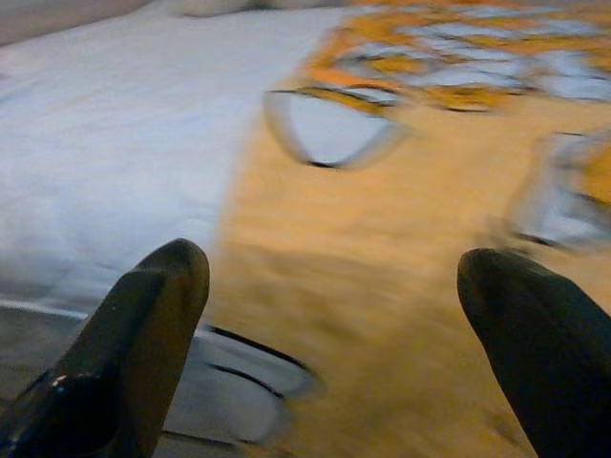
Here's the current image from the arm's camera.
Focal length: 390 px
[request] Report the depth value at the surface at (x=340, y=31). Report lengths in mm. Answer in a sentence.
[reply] In this image, the depth of the surface at (x=340, y=31) is roughly 948 millimetres.
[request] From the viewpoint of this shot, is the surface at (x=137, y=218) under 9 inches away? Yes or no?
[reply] No
